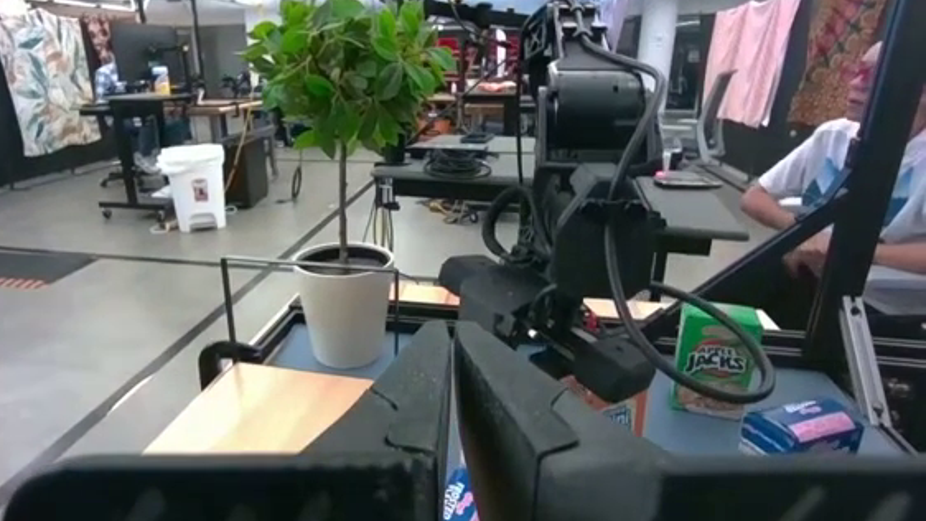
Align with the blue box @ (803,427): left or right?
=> right
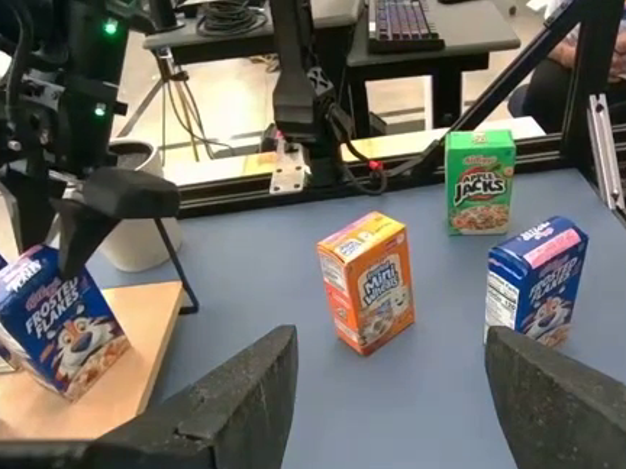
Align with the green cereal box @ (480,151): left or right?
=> right
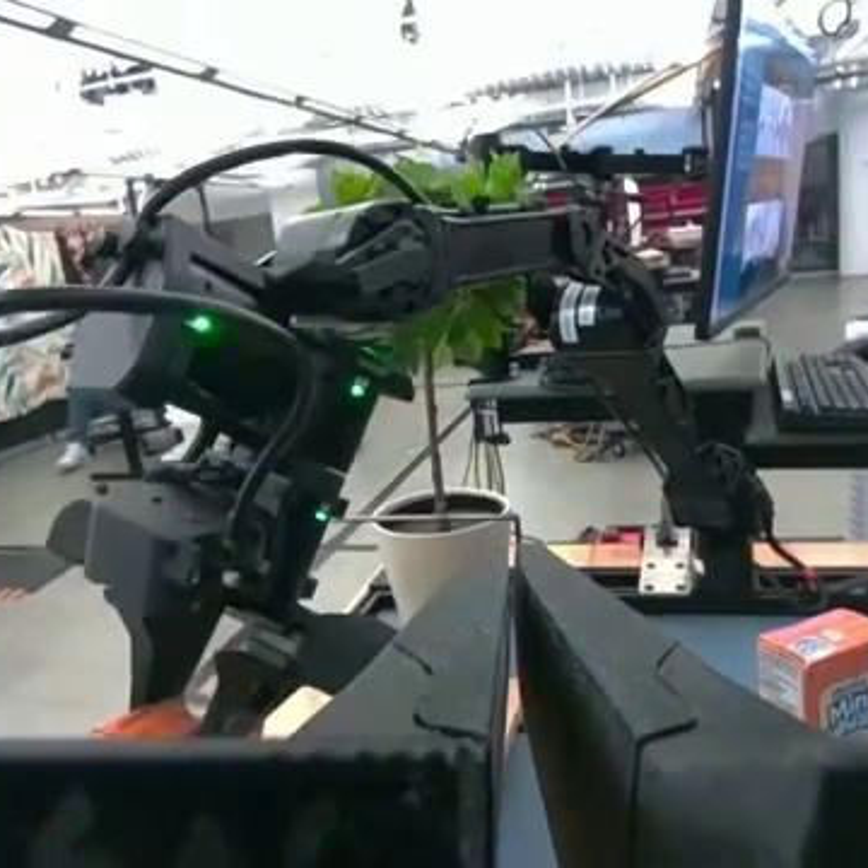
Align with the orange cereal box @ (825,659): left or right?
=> right
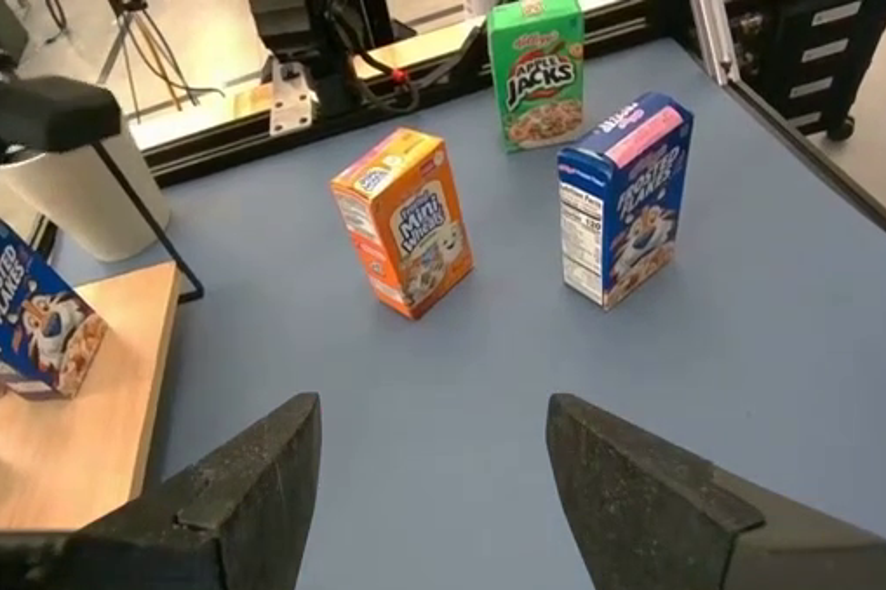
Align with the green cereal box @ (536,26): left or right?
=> right
